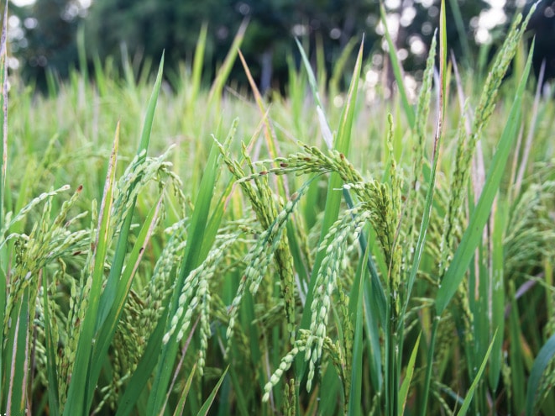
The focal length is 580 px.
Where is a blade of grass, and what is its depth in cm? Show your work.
Position in the image: (483, 202)
Edges: (440, 313), (531, 49)
Size in pixels = √((531 − 440)² + (313 − 49)²) = 279 px
Physical size ≈ 27.0 cm
Distance from the camera = focal length × physical size / size in pixels = 580 × 27.0 / 279 = 56.1 cm
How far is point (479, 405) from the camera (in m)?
0.654
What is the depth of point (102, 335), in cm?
49.2
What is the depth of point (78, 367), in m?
0.467
